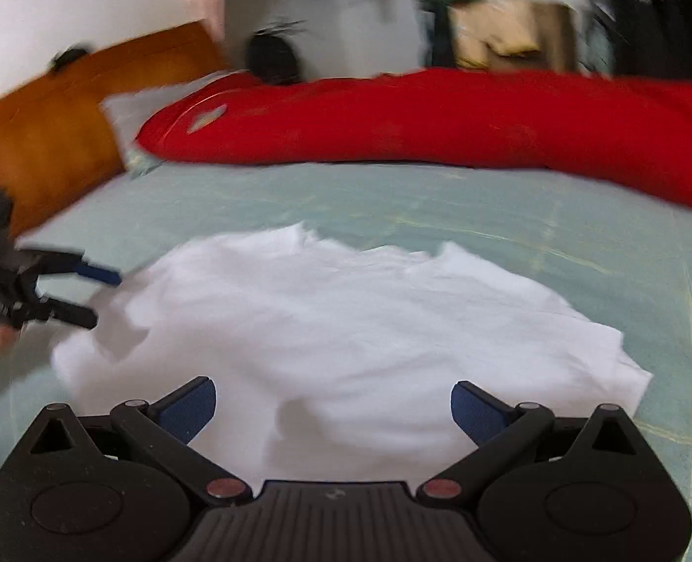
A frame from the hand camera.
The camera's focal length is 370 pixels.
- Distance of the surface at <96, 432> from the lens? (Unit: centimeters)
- 7.2 cm.
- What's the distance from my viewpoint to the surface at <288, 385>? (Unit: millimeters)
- 222 mm from the camera.
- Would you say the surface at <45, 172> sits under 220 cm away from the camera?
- yes
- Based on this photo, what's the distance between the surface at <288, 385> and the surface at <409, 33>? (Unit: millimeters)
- Roughly 2393 mm.
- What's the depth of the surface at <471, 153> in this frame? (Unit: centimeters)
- It's about 47.7 cm away.
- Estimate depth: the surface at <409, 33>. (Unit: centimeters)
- Somewhere near 191.3 cm.
